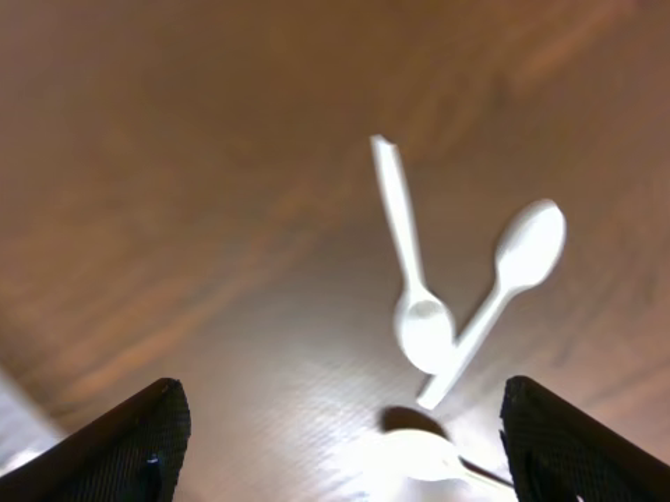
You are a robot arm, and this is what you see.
How much distance separates the camera from the point at [639, 267], in inches? No need to be exact. Just the number. -> 12
How far would I have to move to get from the point at [593, 285] to the point at [348, 34] in a straight line, in inches? No need to be exact. Just the number. -> 10
What distance separates the point at [466, 81] from the camera, in inches? No need to be exact. Just the number. -> 12
Tell me the distance from the camera to the point at [648, 260]. Use inches. No need to be exact. Just the number. -> 12
At what distance from the camera does the point at [598, 169] appear, in inches? No need to be exact. Just the number. -> 12
